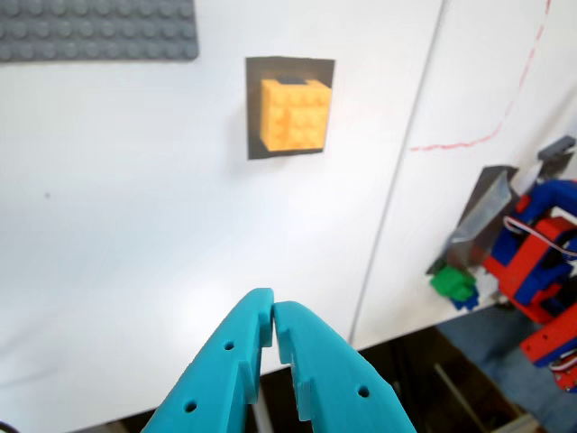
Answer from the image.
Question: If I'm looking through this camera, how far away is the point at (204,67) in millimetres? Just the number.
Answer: 146

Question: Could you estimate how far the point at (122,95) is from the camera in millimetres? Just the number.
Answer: 141

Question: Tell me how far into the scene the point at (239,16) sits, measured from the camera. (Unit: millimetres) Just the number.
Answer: 139

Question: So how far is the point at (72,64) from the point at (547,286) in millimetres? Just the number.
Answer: 347

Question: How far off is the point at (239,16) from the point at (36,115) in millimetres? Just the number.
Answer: 97

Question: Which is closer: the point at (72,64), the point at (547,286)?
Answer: point at (72,64)

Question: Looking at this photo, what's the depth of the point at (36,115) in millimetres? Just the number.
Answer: 135

